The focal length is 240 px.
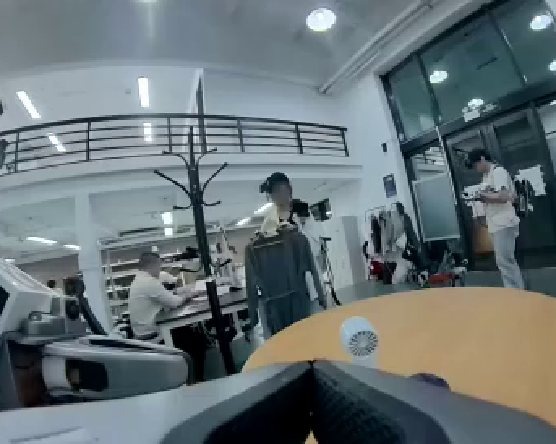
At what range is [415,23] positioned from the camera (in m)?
3.082

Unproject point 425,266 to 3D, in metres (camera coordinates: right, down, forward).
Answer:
(2.403, 0.716, 3.499)

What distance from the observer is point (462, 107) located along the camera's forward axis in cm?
304.1

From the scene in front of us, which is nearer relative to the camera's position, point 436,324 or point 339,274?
point 436,324

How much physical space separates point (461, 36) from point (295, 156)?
11.436 feet

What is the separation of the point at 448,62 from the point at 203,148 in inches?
170.20

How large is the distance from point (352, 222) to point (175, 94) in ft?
13.841

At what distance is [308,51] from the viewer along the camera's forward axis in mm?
4256

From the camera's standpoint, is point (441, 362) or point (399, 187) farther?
point (399, 187)

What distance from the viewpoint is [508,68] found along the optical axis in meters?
2.248

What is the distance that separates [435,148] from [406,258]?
2.038 metres

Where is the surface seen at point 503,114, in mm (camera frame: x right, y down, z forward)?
(3135, -1642, 2484)

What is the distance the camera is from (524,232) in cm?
239.8

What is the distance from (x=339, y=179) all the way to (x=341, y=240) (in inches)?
48.34

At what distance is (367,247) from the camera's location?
4.551 metres

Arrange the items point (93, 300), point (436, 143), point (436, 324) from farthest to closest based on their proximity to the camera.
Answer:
point (436, 143) > point (93, 300) > point (436, 324)

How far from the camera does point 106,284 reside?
308.6 cm

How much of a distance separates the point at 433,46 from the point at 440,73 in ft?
1.806

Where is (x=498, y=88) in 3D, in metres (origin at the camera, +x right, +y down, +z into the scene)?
(3.072, -2.037, 2.453)

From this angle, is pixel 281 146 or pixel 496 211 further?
pixel 281 146

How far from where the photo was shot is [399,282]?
3.692 meters

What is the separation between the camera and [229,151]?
4165mm

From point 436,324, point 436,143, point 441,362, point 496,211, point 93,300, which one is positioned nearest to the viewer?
point 441,362
